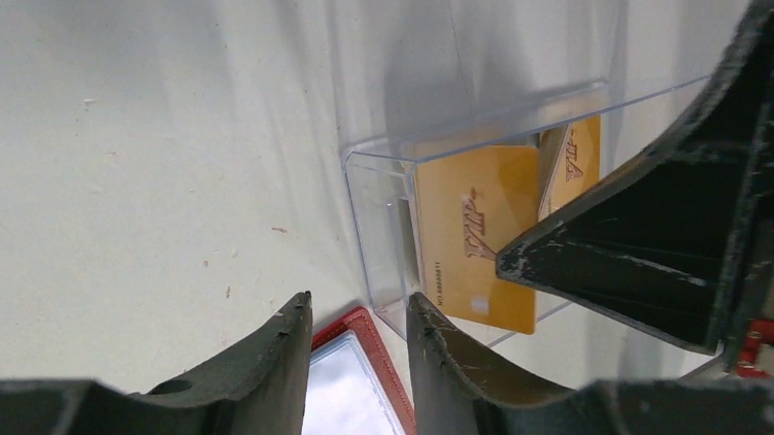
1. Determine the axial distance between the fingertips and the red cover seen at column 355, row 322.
4.2 cm
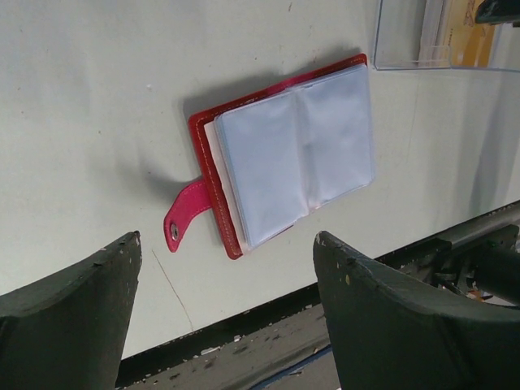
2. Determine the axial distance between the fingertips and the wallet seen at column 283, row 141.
10.0 cm
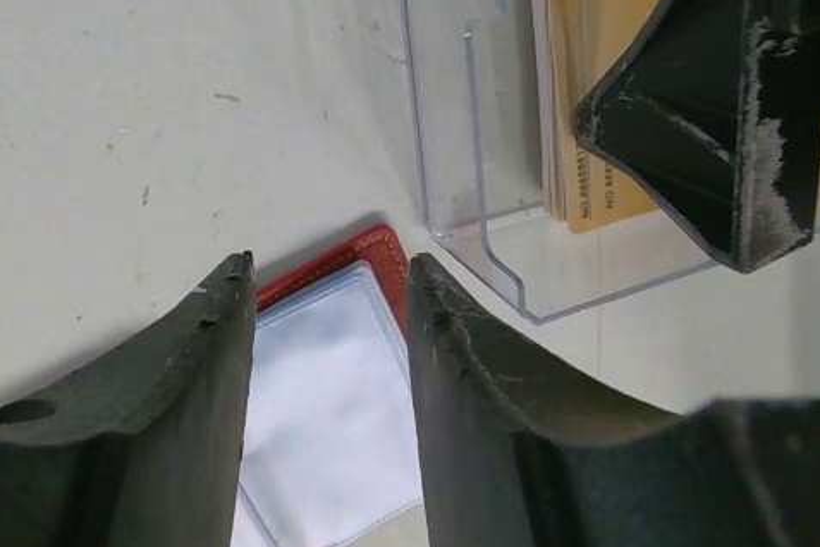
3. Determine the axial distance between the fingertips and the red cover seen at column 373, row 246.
5.8 cm
